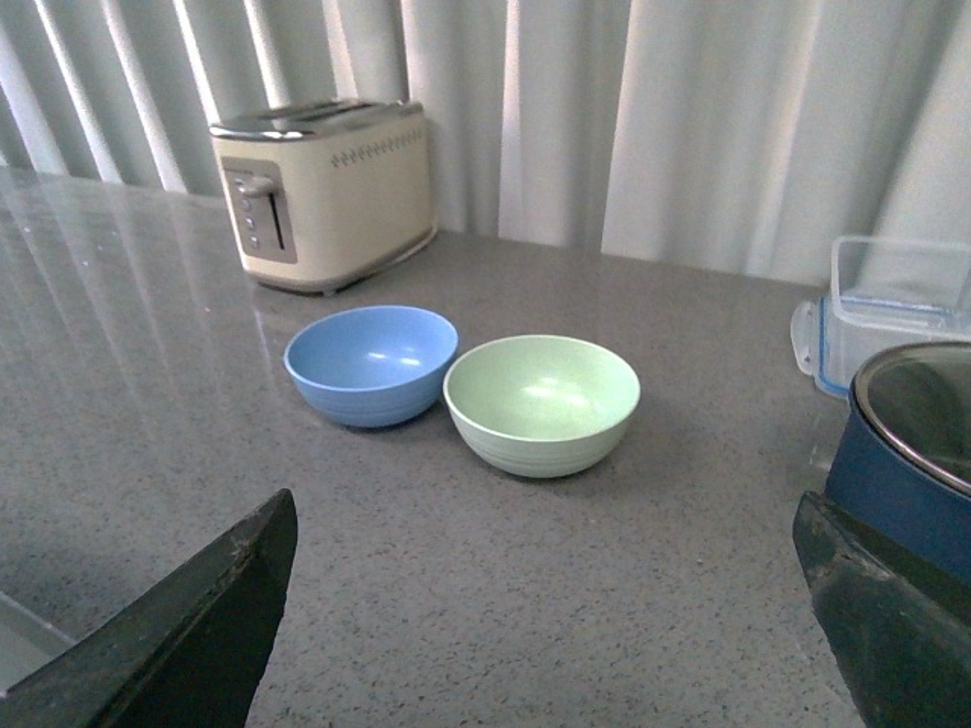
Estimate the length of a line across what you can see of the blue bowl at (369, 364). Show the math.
Real span ≈ 12.5 cm
Edge pixels: (285, 366), (448, 366)
Span in pixels = 448 - 285 = 163 px
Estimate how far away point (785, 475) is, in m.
0.418
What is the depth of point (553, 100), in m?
0.723
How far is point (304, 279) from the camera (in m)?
0.682
